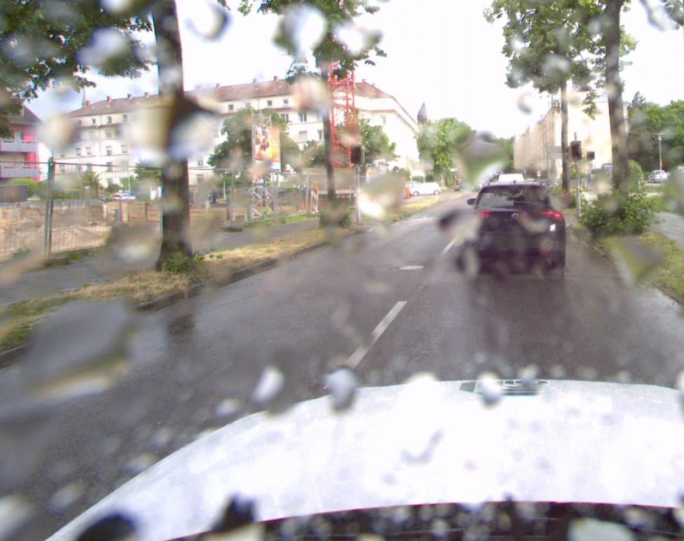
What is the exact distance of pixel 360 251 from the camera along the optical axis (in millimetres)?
13020

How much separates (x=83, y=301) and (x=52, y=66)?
429 centimetres

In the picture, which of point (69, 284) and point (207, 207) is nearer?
point (69, 284)

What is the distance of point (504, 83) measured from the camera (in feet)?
81.5

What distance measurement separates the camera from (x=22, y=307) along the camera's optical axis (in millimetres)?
8131

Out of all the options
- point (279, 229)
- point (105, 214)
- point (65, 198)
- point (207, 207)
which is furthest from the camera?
point (65, 198)

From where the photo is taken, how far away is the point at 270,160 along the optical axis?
27.9 meters

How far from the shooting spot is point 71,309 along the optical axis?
7903 millimetres

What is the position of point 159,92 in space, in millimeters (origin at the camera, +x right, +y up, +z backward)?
(-2925, 2993, -9828)

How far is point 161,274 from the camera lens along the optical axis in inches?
382

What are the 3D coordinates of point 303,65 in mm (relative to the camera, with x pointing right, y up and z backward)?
(-1088, 5962, -15955)

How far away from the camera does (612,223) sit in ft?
38.1

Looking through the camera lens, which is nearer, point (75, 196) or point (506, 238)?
point (506, 238)

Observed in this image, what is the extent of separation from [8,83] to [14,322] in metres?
3.01

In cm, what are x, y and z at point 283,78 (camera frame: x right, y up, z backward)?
(-180, 614, -1780)

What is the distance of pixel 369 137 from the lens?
54810 millimetres

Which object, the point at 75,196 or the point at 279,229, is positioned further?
the point at 75,196

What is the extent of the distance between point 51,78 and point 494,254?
6.88 m

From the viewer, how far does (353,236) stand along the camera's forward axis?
17.6 m

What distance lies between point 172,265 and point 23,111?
296cm

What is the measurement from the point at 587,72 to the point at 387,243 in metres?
14.8

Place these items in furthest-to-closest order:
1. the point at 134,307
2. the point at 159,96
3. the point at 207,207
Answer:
the point at 207,207, the point at 159,96, the point at 134,307

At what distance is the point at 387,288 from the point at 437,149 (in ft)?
237
